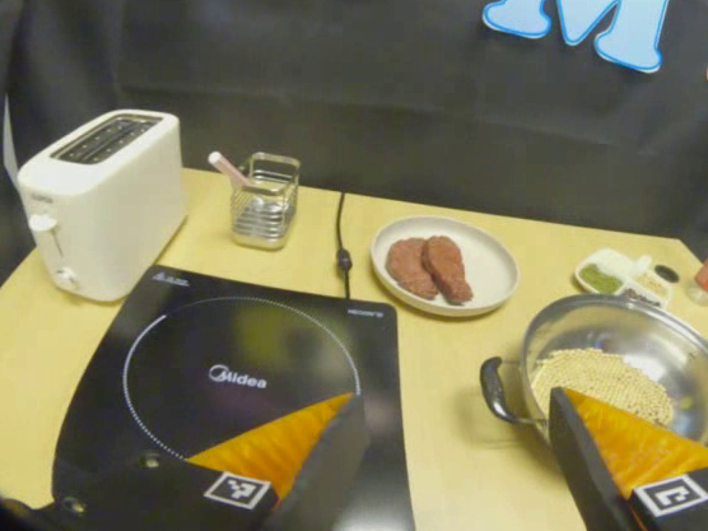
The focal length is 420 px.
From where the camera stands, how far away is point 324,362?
375mm

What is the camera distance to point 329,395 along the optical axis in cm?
34.5

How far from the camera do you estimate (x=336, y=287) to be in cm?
54.5

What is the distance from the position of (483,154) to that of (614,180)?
1.010 ft

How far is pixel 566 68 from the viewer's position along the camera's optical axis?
1.858 ft

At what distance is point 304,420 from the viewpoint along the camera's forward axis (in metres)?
0.140

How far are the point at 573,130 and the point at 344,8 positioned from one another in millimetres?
497

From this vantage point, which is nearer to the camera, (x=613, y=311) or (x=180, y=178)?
(x=613, y=311)

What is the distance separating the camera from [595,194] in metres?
0.730

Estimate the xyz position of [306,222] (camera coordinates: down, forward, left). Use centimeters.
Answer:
(-7.7, 66.3, 8.0)

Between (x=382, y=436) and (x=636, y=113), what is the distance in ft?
2.561

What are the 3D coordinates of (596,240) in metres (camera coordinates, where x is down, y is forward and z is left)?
(-0.046, 0.707, -0.479)

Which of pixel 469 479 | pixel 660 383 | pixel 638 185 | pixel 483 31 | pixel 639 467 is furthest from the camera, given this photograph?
pixel 638 185

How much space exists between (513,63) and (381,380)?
603 mm

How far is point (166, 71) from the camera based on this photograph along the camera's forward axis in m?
0.619

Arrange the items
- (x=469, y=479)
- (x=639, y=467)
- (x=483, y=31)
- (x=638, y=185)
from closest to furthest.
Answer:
(x=639, y=467) < (x=469, y=479) < (x=483, y=31) < (x=638, y=185)

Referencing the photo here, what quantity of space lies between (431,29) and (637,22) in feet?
1.312

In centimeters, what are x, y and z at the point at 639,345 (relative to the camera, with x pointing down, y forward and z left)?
(13.7, 42.7, -35.7)

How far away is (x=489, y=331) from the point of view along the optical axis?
1.622 feet

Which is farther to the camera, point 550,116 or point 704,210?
point 704,210

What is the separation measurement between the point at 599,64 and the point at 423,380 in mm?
672

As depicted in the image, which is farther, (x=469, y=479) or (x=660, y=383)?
(x=660, y=383)

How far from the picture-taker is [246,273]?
548mm
